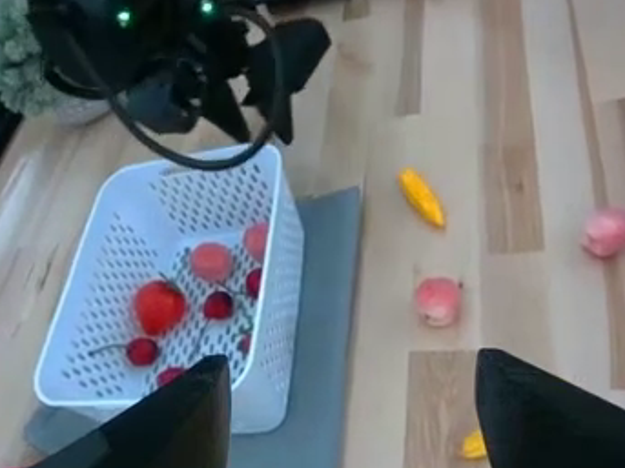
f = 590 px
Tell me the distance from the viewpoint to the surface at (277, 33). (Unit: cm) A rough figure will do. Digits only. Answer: 43
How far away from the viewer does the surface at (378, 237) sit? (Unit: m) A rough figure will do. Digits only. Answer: 0.46
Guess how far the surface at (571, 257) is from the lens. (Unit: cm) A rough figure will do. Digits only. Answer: 40
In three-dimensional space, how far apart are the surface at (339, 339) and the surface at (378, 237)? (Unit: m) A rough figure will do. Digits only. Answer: 0.09
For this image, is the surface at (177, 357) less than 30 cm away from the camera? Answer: Nope.
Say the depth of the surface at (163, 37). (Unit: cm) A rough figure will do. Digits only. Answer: 41
